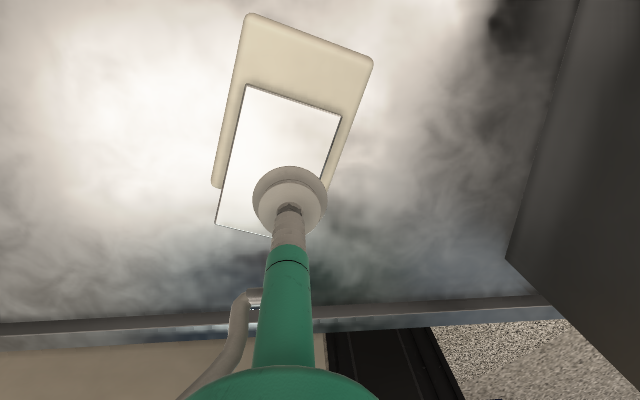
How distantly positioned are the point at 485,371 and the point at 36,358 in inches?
90.72

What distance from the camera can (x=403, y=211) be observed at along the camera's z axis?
0.412 m

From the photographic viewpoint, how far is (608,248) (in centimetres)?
30.0

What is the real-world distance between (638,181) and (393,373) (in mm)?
597

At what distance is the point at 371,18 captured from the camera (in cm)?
31.6

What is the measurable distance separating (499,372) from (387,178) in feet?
6.892

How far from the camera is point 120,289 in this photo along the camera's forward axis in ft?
1.420

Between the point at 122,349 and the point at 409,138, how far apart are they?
161.7 centimetres

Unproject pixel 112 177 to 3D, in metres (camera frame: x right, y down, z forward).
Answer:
(-0.240, -0.026, 0.366)

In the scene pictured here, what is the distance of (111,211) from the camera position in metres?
0.384

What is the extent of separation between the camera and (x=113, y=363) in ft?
4.432

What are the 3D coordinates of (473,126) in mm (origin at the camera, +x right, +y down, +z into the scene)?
(180, -86, 370)

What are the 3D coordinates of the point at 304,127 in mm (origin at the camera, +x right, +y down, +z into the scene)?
(-16, -73, 319)

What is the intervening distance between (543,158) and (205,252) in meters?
0.435

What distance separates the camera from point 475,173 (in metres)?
0.396

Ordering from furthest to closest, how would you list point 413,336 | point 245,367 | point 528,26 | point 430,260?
1. point 245,367
2. point 413,336
3. point 430,260
4. point 528,26

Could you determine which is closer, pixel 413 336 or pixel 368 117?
pixel 368 117

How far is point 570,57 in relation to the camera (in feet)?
1.097

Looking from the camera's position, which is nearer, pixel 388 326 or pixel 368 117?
pixel 368 117

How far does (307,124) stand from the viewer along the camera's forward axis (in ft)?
1.044

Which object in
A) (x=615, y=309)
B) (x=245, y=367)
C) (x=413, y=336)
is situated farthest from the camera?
(x=245, y=367)

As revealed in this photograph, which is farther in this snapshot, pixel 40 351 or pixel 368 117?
pixel 40 351
